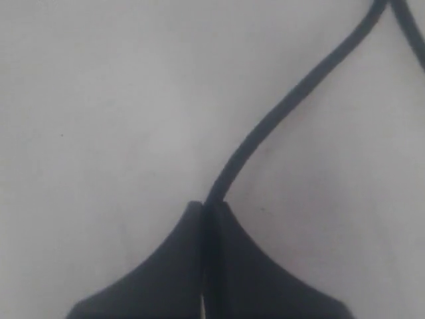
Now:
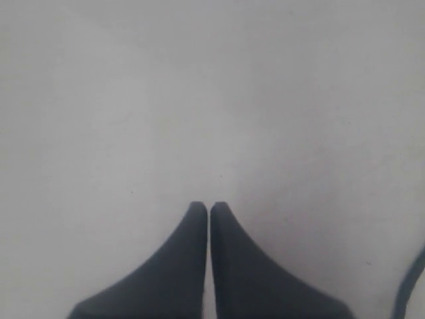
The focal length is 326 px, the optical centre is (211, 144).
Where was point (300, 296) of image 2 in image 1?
on the gripper
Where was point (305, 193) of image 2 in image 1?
[171, 139]
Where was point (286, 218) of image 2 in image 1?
[152, 176]
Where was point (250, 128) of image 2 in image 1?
[91, 68]
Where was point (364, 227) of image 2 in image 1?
[246, 166]
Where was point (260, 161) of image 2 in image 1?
[110, 109]
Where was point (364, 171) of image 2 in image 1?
[237, 96]
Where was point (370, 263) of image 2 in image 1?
[259, 209]
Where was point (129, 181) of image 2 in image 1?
out of view
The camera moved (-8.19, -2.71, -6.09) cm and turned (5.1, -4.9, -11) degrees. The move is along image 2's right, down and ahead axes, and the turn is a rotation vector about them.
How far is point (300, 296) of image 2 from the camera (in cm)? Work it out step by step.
In image 1: it moves with the camera, so can't triangulate
Depth by eye ≈ 6.0 cm
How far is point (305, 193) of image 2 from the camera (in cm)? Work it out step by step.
In image 1: (171, 139)
Lens distortion: small
Without the rotation = (171, 139) rotated by (-5.1, 4.9, 11) degrees = (198, 163)
Disparity in x = 198 − 305 = -107 px
Pixels from centre = 198 − 211 = -13 px
Depth = (focal length × move right − pixels from centre × move ahead) ÷ disparity = (326 × (-8.19) − (-13) × (-6.09)) ÷ (-107) = (-2669.94 − 79.17) ÷ (-107) = -2749.11 ÷ (-107) = 25.7 cm
